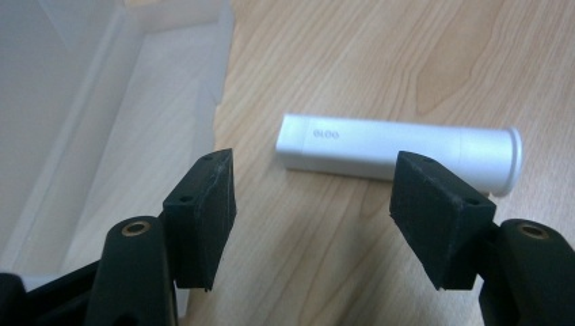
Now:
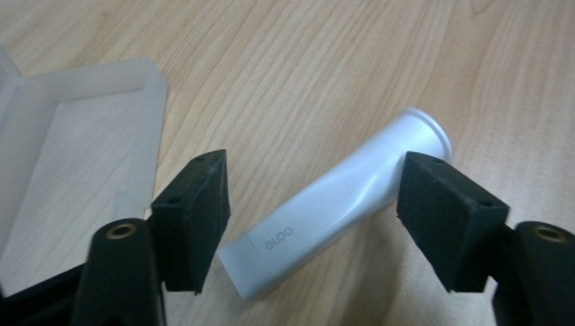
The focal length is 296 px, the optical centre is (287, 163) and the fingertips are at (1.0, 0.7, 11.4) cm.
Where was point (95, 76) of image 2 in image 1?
[179, 8]
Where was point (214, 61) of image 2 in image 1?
[273, 1]
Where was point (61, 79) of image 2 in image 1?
[153, 11]
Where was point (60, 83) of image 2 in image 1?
[151, 15]
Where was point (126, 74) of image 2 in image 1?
[204, 7]
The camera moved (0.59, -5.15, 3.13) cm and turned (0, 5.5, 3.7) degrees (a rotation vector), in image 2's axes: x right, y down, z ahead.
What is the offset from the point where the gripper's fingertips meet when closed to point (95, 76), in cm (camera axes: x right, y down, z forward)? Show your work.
Same point in image 1: (179, 8)
Lens distortion: small
Without the rotation = (179, 8) rotated by (0, -5.5, -3.7) degrees = (135, 10)
Parallax in y = 10 - 76 = -66 px
Pixels from centre = 10 - 163 = -153 px
Depth = (focal length * move down - pixels from centre * move ahead) / parallax = (296 * (-5.15) - (-153) * 3.13) / (-66) = (-1524.4 - (-478.89)) / (-66) = -1045.51 / (-66) = 15.8 cm
Right of the camera ≈ -10.4 cm
Down from the camera ≈ -4.7 cm
Offset = (right, down, depth) - fingertips = (-10.4, -4.7, 15.8) - (1.0, 0.7, 11.4) = (-11.4, -5.4, 4.4) cm
Would the fingertips close on that exact spot? no
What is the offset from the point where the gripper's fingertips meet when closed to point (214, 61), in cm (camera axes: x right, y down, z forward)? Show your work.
Same point in image 1: (273, 1)
Lens distortion: small
Without the rotation = (273, 1) rotated by (0, -5.5, -3.7) degrees = (234, 1)
Parallax in y = 1 - 61 = -60 px
Pixels from centre = 1 - 163 = -162 px
Depth = (focal length * move down - pixels from centre * move ahead) / parallax = (296 * (-5.15) - (-162) * 3.13) / (-60) = (-1524.4 - (-507.06)) / (-60) = -1017.34 / (-60) = 17.0 cm
Right of the camera = (x - centre x) * depth / focal length = (214 - 287) * 17.0 / 296 = -4.2 cm
Down from the camera = (y - centre y) * depth / focal length = (61 - 163) * 17.0 / 296 = -5.9 cm
Offset = (right, down, depth) - fingertips = (-4.2, -5.9, 17.0) - (1.0, 0.7, 11.4) = (-5.2, -6.6, 5.6) cm
Would the fingertips close on that exact spot? no
